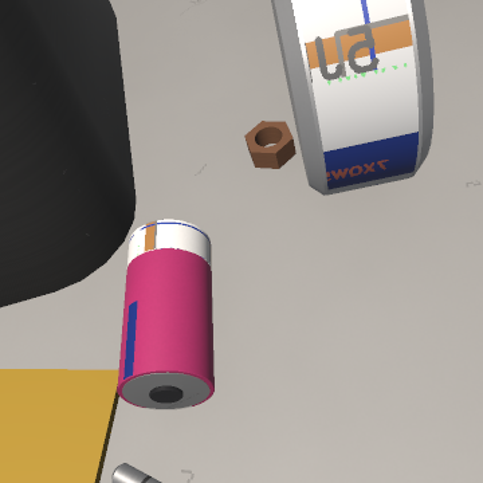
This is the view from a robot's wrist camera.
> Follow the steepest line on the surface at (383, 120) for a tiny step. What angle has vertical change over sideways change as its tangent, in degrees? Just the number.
79
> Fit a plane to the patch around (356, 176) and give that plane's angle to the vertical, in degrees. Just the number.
19
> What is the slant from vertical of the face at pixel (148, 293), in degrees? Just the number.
82
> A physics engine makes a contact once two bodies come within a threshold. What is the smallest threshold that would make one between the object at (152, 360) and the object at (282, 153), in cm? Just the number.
4
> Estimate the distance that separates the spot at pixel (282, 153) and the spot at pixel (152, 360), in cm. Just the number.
10
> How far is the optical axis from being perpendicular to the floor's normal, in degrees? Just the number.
51
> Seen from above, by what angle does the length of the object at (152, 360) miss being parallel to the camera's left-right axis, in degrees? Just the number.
87
